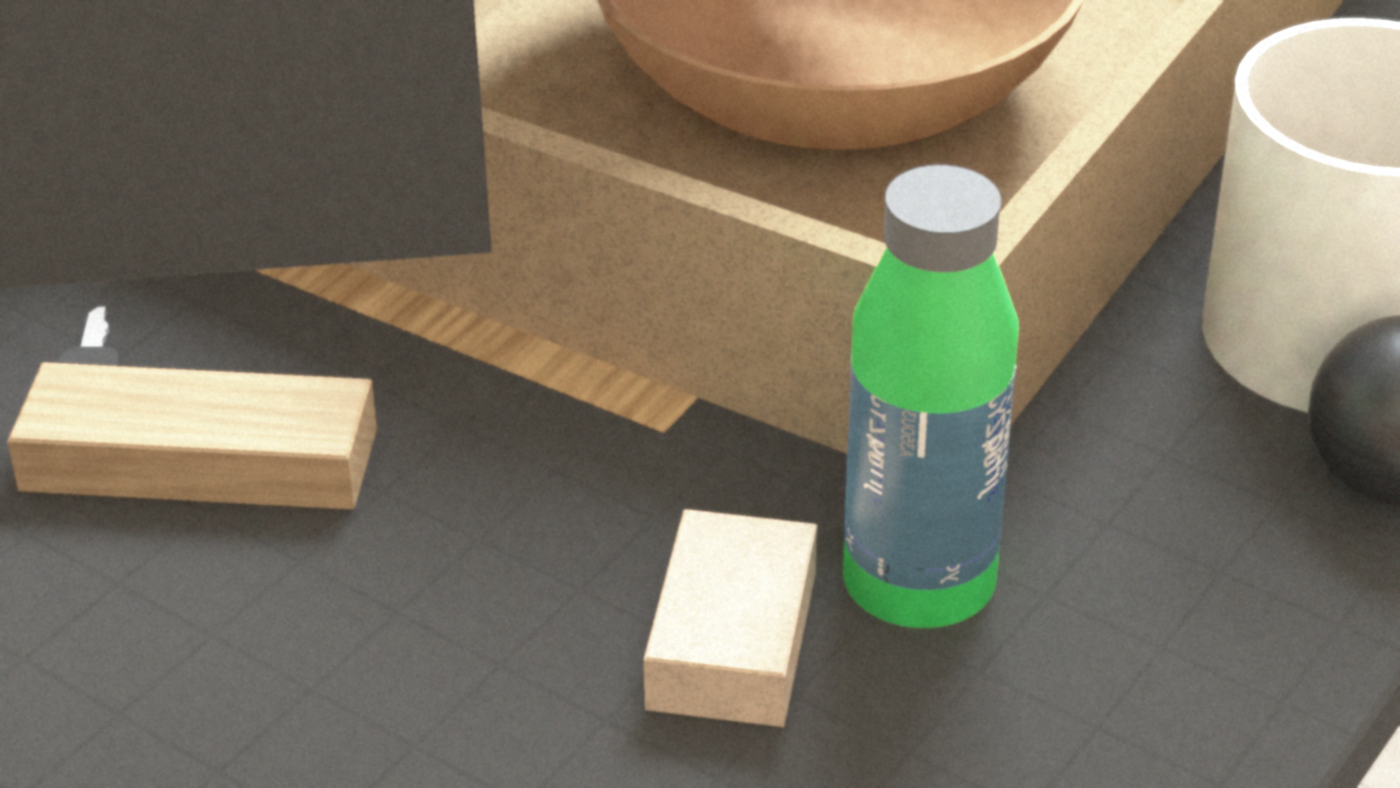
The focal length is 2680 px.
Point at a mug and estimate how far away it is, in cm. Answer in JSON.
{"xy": [1305, 206], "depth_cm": 79.8}
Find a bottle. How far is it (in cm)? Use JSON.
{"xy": [930, 405], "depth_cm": 71.6}
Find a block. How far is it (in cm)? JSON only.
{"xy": [194, 435], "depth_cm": 80.3}
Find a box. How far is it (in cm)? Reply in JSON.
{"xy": [731, 618], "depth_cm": 74.2}
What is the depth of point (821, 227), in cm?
79.2
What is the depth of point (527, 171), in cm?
83.2
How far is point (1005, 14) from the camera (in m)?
0.984
